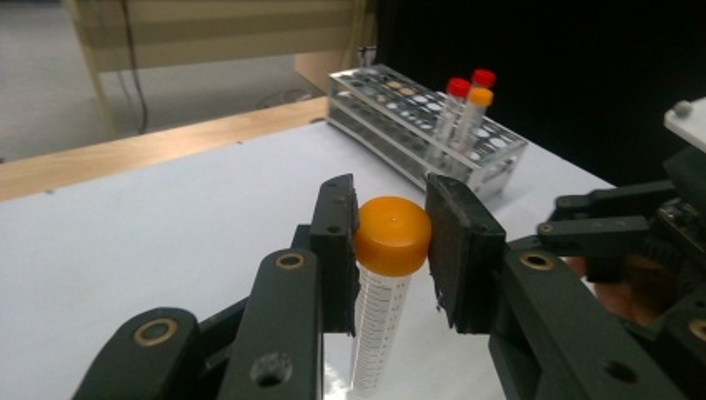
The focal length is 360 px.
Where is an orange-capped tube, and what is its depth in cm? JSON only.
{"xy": [393, 235], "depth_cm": 9.2}
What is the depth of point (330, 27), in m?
1.705
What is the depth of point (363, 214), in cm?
9.8
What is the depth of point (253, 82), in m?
2.211
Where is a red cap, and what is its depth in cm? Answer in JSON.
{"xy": [483, 75], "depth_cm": 38.3}
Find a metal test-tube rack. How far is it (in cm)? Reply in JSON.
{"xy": [383, 109], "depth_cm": 43.1}
